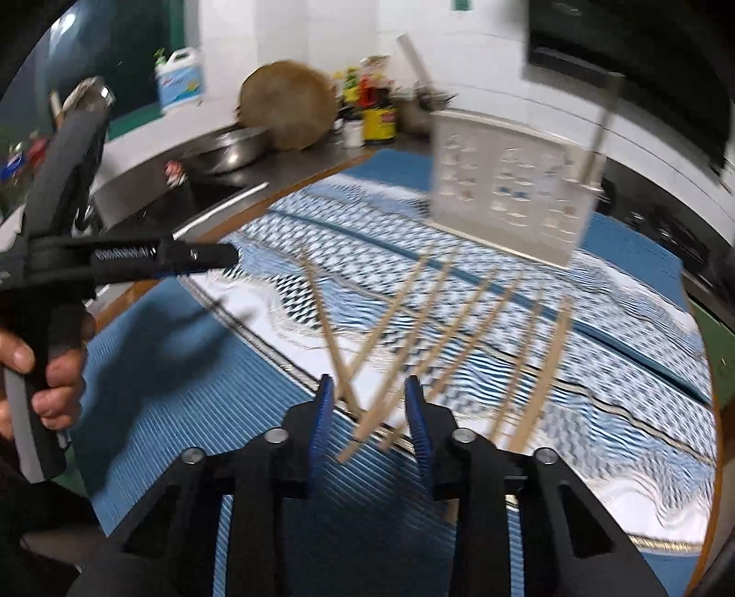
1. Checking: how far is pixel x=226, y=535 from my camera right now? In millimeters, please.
About 114mm.
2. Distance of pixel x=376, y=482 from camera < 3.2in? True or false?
False.
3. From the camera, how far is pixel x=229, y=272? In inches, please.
About 11in.
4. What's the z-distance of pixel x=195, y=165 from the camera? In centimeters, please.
About 60cm.
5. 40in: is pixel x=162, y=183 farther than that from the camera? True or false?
False.
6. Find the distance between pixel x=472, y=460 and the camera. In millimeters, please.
About 67mm.
